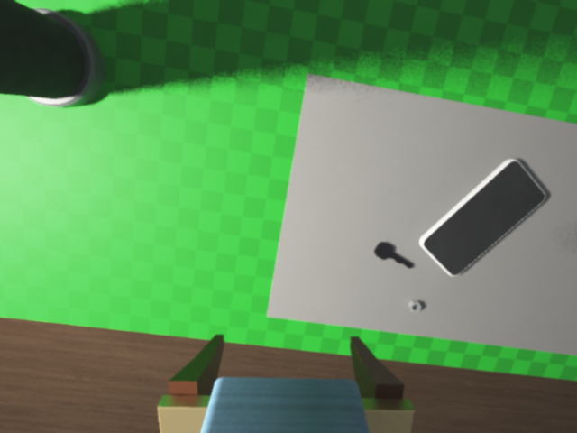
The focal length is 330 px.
What is the distance between the camera and the nut at pixel [415, 308] (cm)? 43.3 centimeters
As seen in the photo, which lies farther from the camera: the phone at pixel [482, 217] or the point at [473, 428]? The point at [473, 428]
In terms of distance to the camera, which is greater: the point at [73, 86] or the key at pixel [389, 253]? The key at pixel [389, 253]
Please report the distance between the lens and the point at [212, 279]. Use cm. 41.7 centimeters
Need to know if the point at [361, 383] is further from the camera than the point at [213, 252]. Write 1 for yes and 0 for no. 0
How much distance separates the camera from the point at [258, 17] (cm)? 34.3 centimeters
